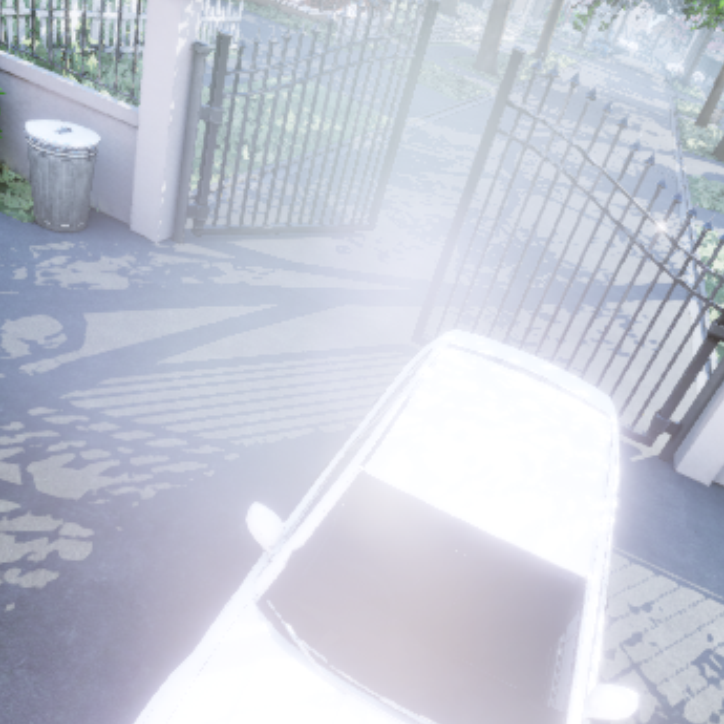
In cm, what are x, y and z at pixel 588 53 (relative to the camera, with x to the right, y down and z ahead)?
(2026, -2727, 5978)

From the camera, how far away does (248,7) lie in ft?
72.7

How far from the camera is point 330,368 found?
633cm

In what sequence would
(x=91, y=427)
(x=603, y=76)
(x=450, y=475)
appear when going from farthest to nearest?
(x=603, y=76) → (x=91, y=427) → (x=450, y=475)

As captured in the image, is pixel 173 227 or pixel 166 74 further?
pixel 173 227

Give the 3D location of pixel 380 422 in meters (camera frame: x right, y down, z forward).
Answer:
(0.10, 0.32, 3.42)

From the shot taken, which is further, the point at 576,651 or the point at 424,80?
the point at 424,80

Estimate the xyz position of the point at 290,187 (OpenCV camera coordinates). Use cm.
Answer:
(-103, -257, 1021)

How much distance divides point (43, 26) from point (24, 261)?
697cm

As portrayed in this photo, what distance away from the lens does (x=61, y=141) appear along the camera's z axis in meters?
6.61

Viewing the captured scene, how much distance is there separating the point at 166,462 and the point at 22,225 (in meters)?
3.71

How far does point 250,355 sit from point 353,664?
3.81m

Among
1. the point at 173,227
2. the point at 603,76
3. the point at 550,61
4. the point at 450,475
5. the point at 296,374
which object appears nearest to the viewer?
the point at 450,475

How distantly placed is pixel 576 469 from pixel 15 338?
443 centimetres

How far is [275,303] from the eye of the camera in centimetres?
710

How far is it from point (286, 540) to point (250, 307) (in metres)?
4.02

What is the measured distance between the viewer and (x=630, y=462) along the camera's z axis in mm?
6314

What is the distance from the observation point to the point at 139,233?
7.55 meters

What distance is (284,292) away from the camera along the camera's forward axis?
7344 mm

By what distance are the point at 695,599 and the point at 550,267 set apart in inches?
251

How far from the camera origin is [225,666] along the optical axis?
264 centimetres

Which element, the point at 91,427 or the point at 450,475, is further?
the point at 91,427

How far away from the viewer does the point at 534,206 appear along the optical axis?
513 inches
